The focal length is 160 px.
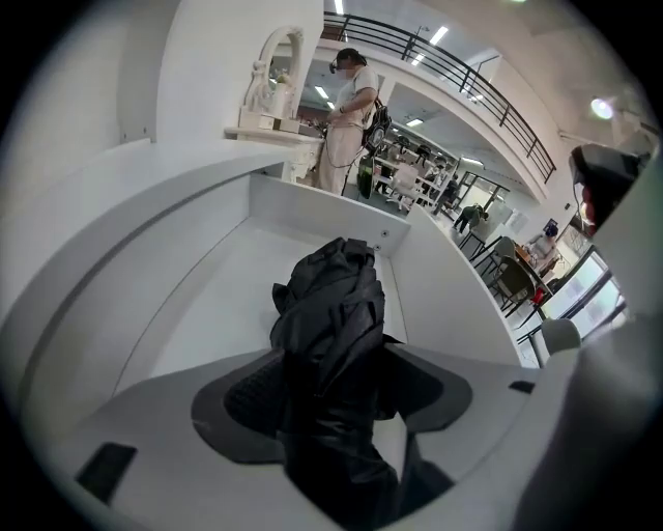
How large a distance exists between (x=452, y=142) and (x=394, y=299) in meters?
5.600

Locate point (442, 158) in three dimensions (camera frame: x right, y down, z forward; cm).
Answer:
(251.1, -257.1, 277.9)

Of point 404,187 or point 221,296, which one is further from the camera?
point 404,187

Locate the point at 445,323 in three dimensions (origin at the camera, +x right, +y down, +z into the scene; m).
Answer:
(0.113, 0.057, 0.136)

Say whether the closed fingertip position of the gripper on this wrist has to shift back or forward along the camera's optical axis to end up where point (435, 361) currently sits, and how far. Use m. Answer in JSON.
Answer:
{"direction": "back", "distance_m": 0.052}

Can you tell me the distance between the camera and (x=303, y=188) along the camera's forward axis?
23.3cm

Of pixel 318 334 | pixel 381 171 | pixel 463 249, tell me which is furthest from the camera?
pixel 381 171

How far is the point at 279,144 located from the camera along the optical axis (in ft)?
2.188

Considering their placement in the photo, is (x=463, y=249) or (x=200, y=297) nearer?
(x=200, y=297)

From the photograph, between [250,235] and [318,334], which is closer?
[318,334]

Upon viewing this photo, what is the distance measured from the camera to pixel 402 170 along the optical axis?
2.674 m

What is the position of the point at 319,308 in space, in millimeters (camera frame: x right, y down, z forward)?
(-10, 27, 100)

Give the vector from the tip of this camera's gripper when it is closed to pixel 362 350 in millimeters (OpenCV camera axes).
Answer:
(7, -6, -28)

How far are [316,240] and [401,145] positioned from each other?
3766mm

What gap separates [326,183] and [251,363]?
4.667ft

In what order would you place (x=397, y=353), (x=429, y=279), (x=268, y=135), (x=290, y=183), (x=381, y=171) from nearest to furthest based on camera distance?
(x=397, y=353), (x=429, y=279), (x=290, y=183), (x=268, y=135), (x=381, y=171)

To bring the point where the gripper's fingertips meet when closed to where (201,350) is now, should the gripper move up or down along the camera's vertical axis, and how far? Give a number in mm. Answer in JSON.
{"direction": "down", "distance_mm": 26}

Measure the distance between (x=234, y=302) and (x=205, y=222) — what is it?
0.341 ft

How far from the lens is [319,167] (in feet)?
3.916

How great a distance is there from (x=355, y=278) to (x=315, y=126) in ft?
4.931

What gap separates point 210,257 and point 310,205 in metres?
0.171

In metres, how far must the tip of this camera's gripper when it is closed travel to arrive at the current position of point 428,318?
0.113

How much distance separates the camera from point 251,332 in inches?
5.55

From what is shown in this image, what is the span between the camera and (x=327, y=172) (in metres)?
1.186

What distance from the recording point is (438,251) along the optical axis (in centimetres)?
17.4

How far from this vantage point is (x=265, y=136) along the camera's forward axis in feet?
2.085

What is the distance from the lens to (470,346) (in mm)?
99
